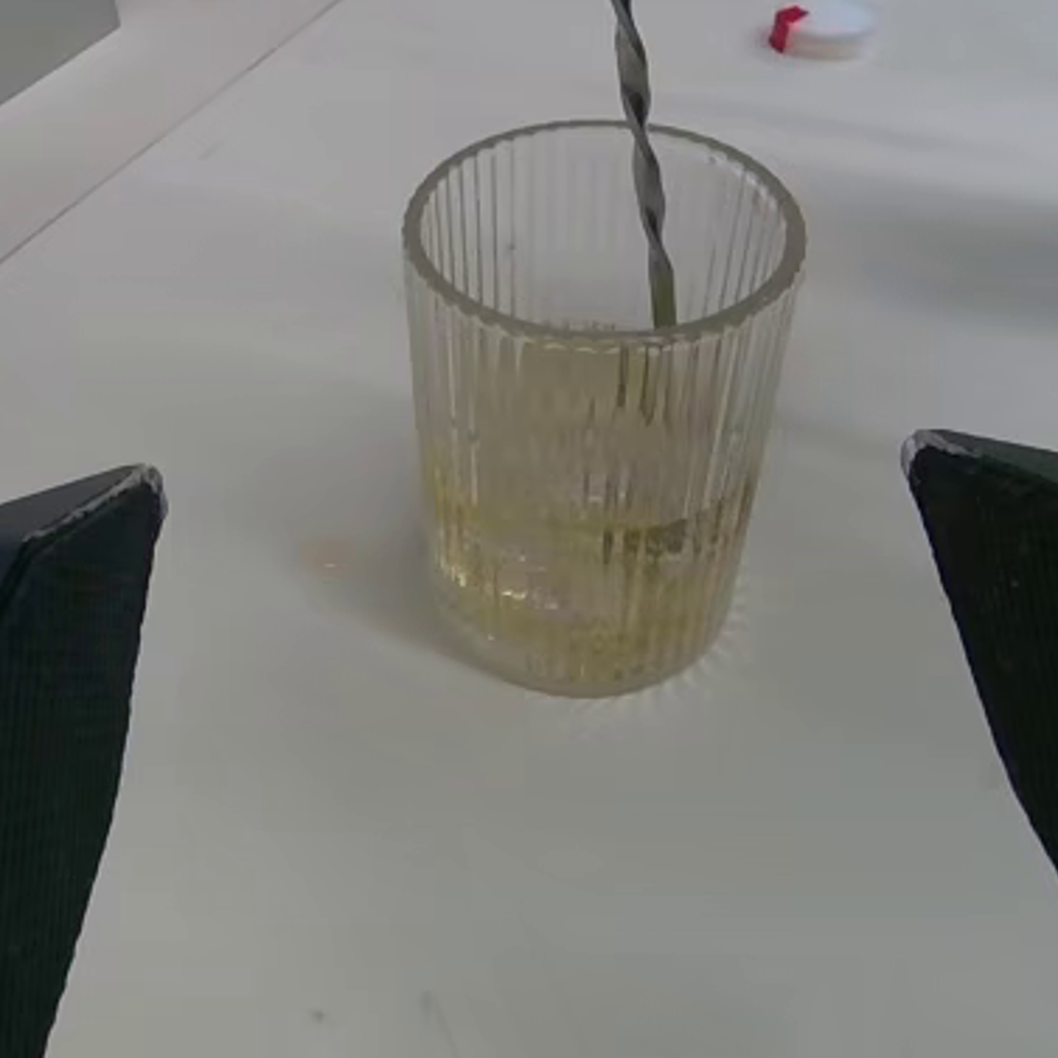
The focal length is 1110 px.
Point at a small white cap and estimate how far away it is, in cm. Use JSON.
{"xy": [823, 26], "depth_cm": 42.4}
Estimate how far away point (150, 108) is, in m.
0.43
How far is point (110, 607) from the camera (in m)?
0.09
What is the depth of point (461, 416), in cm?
19.0
